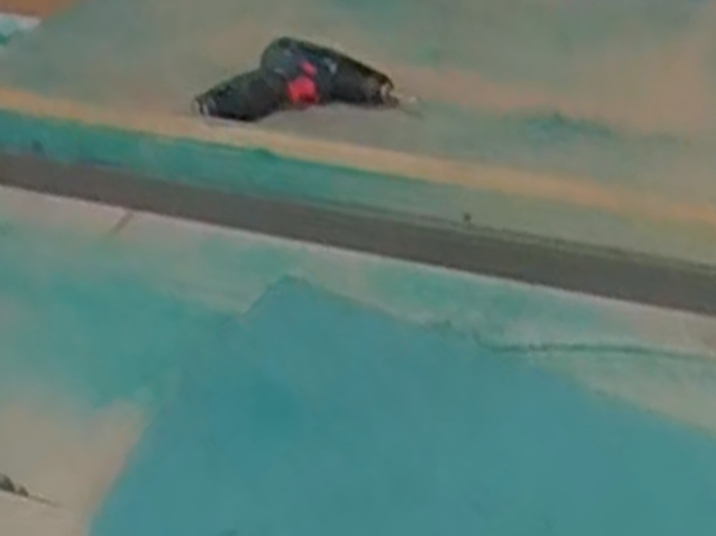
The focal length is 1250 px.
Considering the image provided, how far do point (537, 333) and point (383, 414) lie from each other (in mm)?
159

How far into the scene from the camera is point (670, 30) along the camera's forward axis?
1545 millimetres

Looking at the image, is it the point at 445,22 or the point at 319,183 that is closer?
the point at 319,183

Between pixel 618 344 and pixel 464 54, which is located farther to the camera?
pixel 464 54

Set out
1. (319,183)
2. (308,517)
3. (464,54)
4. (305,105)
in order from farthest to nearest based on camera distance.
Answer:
(464,54)
(305,105)
(319,183)
(308,517)

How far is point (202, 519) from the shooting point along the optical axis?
813 millimetres

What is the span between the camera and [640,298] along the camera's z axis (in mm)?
1026

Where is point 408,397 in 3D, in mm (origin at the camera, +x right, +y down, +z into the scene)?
(38, 97, 932)

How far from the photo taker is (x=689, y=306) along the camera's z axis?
3.345 ft

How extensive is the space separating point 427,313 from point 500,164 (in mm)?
261

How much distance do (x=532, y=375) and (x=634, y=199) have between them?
10.74 inches

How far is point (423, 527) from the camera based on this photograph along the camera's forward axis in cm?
81.9

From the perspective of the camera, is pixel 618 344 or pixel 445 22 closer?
pixel 618 344

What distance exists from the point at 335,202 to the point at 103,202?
0.718ft

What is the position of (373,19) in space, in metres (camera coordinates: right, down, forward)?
(0.019, -0.298, 1.498)

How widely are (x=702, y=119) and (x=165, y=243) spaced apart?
58.5 cm

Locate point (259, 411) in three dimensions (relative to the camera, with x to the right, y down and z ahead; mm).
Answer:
(-72, 105, 912)

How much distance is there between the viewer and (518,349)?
97.7 centimetres

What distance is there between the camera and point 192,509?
81.9 cm

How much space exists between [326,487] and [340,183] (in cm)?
37.9

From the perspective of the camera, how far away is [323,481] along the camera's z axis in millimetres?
847

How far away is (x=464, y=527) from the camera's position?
0.821 m

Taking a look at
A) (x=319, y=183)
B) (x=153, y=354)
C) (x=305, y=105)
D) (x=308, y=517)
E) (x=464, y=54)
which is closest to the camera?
(x=308, y=517)
